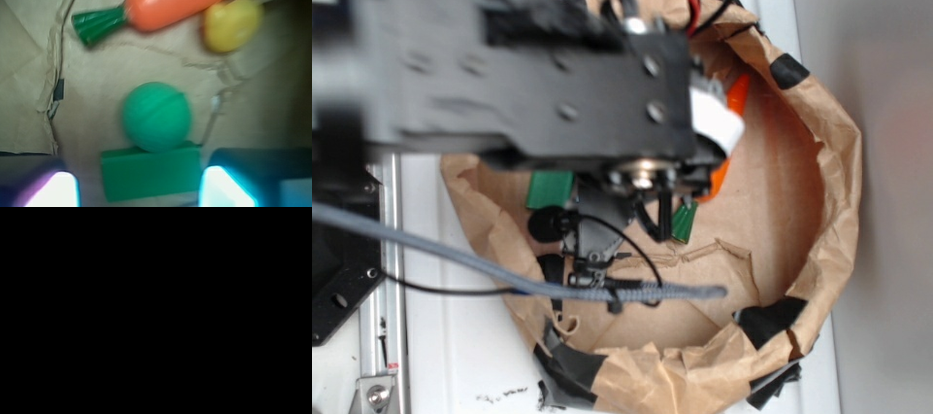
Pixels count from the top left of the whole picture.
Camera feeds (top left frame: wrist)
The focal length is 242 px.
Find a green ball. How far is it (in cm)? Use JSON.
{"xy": [157, 116], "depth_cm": 12.5}
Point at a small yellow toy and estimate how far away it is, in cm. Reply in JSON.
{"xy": [233, 24], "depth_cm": 13.1}
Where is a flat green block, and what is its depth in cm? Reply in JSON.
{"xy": [151, 172], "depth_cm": 14.4}
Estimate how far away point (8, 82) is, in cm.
14.6
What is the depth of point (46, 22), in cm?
14.5
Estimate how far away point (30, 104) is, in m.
0.148
